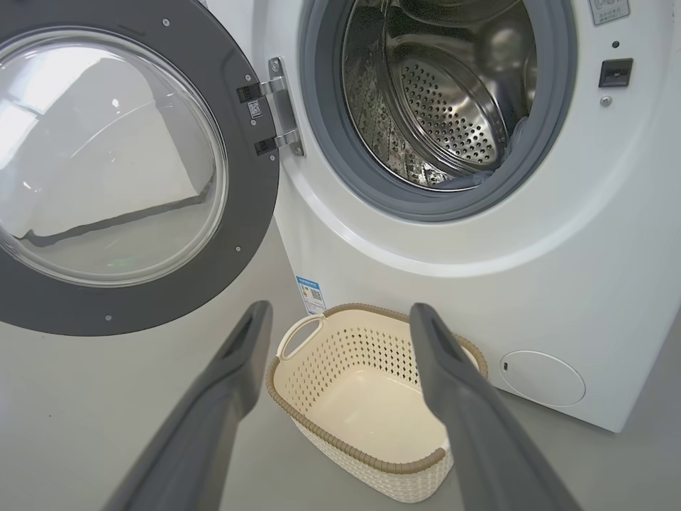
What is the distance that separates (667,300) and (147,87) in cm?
57.4

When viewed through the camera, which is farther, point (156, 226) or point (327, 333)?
point (327, 333)

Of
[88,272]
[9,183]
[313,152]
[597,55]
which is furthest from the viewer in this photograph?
[313,152]

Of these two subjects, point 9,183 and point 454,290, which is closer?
point 9,183

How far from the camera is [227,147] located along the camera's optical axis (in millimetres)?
457

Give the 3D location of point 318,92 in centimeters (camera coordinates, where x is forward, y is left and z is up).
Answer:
(46.5, 3.0, 21.9)

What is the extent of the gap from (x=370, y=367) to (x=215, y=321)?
425mm

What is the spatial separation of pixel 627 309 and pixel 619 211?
10.8cm

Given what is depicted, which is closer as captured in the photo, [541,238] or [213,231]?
[541,238]

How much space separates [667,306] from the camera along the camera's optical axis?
1.070 feet

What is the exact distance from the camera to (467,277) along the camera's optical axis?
0.45 metres

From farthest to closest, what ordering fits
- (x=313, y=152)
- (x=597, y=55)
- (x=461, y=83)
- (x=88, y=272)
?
(x=461, y=83)
(x=313, y=152)
(x=88, y=272)
(x=597, y=55)

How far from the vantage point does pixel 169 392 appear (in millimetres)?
682

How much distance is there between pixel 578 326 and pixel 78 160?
0.58 metres

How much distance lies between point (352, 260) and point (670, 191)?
390 mm

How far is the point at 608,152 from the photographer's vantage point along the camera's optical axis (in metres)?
0.30

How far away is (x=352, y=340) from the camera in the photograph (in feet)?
2.01

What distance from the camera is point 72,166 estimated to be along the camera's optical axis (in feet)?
1.21

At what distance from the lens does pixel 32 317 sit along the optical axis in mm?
393

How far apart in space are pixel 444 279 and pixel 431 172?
27.9 centimetres

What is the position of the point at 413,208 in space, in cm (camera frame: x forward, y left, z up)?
(47.2, -9.8, 6.3)

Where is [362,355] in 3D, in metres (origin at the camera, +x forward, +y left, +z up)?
(0.621, -0.039, -0.178)

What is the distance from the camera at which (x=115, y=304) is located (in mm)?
447
